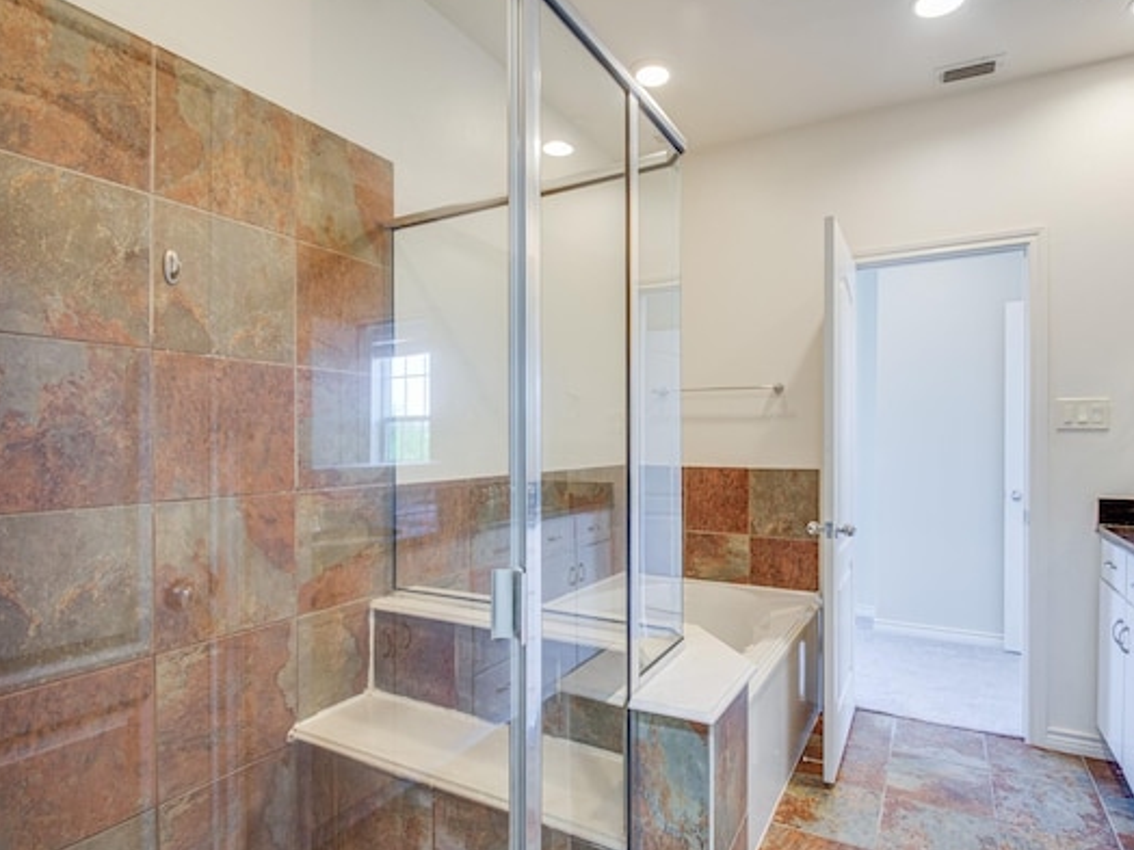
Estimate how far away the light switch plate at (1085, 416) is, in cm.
244.3
